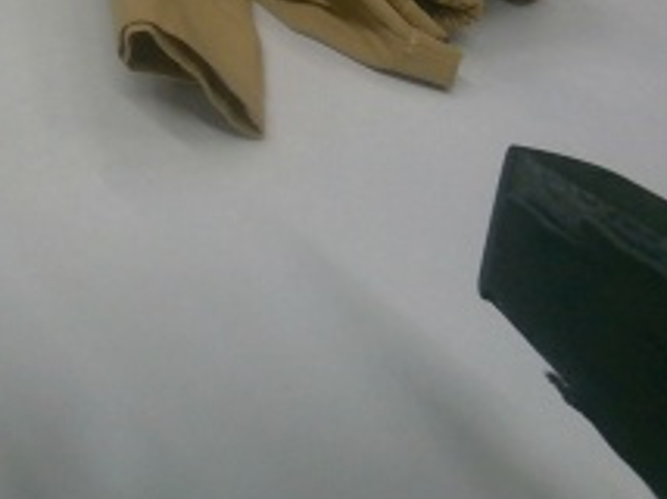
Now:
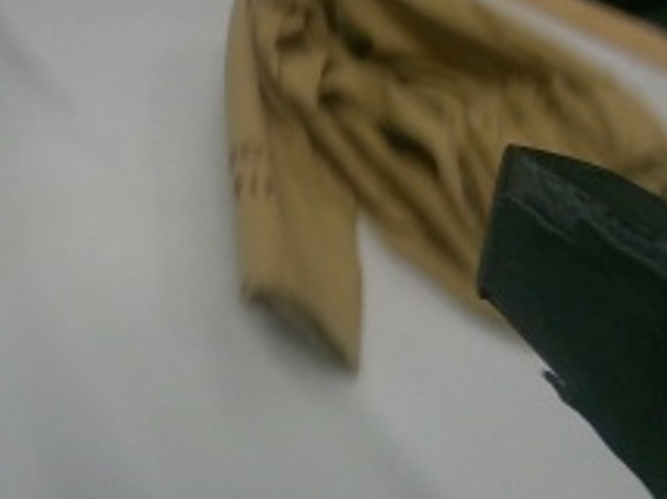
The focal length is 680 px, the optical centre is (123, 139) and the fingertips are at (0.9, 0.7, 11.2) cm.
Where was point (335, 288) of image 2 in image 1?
[229, 50]
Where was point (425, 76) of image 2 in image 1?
out of view
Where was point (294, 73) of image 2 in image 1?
out of view
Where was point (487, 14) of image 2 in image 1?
out of view
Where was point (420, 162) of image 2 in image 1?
out of view
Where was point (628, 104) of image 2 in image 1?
out of view
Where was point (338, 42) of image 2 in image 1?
out of view
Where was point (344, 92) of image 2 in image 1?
out of view
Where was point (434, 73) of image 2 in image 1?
out of view
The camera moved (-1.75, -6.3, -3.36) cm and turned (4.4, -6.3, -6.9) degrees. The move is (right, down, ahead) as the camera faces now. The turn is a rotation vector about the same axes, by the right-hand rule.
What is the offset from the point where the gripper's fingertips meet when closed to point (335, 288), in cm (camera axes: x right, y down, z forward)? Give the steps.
Match in image 1: (229, 50)
Lens distortion: small
Without the rotation = (229, 50) rotated by (-4.4, 6.3, 6.9) degrees = (313, 119)
Parallax in y = 119 - 288 = -169 px
Pixels from centre = 119 - 139 = -20 px
Depth = (focal length × move down - pixels from centre × move ahead) / parallax = (680 × (-6.3) - (-20) × (-3.36)) / (-169) = (-4284 - 67.2) / (-169) = -4351.2 / (-169) = 25.7 cm
Right of the camera = (x - centre x) × depth / focal length = (335 - 123) × 25.7 / 680 = 8.0 cm
Down from the camera = (y - centre y) × depth / focal length = (288 - 139) × 25.7 / 680 = 5.6 cm
From the fingertips = (right, down, depth) - fingertips = (8.0, 5.6, 25.7) - (0.9, 0.7, 11.2) = (7.1, 4.9, 14.5) cm
Would closing now pinch that exact spot? no
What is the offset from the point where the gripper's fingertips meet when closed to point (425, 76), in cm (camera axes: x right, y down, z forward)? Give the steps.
Match in image 1: out of view, so can't triangulate
Estimated depth ≈ 30.9 cm
Right of the camera = (x - centre x) × depth / focal length = (425 - 123) × 30.9 / 680 = 13.7 cm
Down from the camera = (y - centre y) × depth / focal length = (76 - 139) × 30.9 / 680 = -2.9 cm
From the fingertips = (right, down, depth) - fingertips = (13.7, -2.9, 30.9) - (0.9, 0.7, 11.2) = (12.8, -3.6, 19.7) cm
Would closing now pinch that exact spot? no
